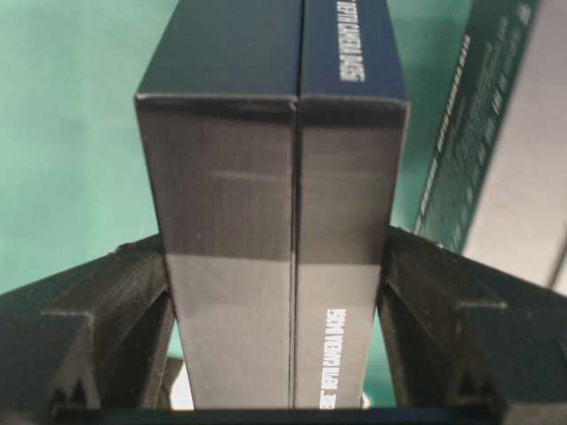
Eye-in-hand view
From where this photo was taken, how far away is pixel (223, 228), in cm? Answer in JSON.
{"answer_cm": 12}
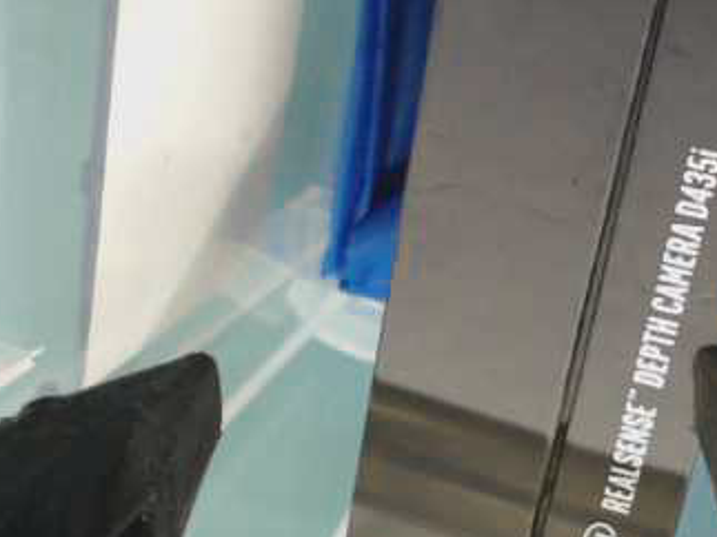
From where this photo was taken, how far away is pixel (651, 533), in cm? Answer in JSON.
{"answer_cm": 22}
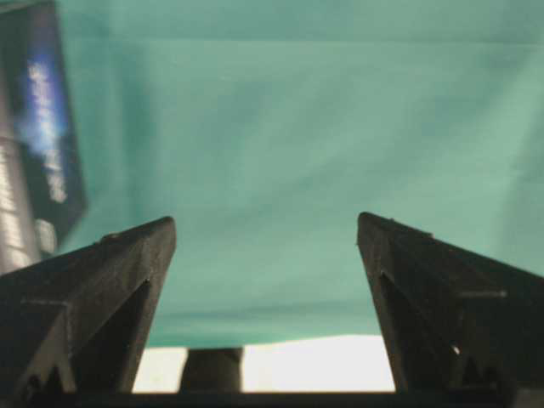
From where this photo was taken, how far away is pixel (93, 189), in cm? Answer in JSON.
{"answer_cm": 38}
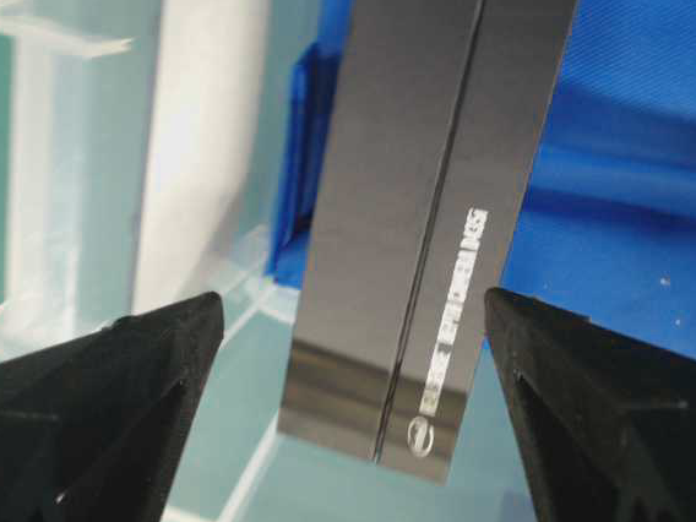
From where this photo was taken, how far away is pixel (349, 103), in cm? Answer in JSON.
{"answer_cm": 20}
